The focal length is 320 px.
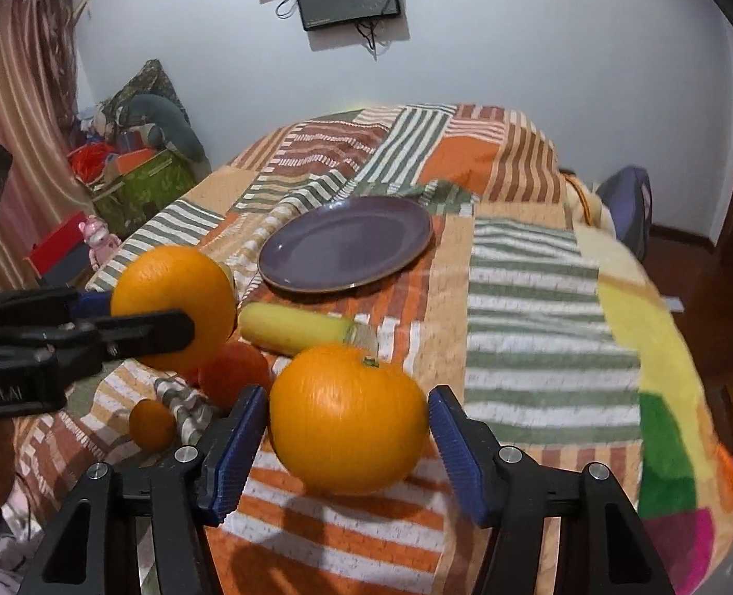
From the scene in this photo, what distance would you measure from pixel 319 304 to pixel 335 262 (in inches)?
2.58

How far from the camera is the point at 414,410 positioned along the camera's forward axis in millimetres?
106

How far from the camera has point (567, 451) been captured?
15.0 cm

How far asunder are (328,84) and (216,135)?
2.157 feet

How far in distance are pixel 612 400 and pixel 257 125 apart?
1635 mm

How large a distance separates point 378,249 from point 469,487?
0.930 feet

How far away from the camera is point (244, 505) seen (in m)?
0.122

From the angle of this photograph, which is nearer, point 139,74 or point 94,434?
point 94,434

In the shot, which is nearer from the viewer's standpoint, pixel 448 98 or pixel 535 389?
pixel 535 389

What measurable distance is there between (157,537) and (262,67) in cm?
160.1

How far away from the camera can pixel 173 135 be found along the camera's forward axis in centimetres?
126.7

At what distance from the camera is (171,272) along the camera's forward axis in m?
0.122

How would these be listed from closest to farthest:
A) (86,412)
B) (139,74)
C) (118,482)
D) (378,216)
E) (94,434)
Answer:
(118,482) → (94,434) → (86,412) → (378,216) → (139,74)

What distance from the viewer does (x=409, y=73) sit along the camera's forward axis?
1083 millimetres

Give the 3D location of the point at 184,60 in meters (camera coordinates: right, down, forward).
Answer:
(-0.883, -1.218, 1.088)

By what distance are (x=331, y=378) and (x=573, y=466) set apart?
160mm

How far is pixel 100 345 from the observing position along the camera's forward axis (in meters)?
0.084

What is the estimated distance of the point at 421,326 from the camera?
0.225m

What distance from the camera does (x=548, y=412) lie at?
0.554ft

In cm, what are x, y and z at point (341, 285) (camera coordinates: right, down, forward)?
(-2.2, -1.1, 27.9)

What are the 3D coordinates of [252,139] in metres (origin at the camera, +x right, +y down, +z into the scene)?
(-0.552, -0.797, 1.389)

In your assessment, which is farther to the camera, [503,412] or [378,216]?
[378,216]

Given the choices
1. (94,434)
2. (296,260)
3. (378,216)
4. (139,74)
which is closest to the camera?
(94,434)
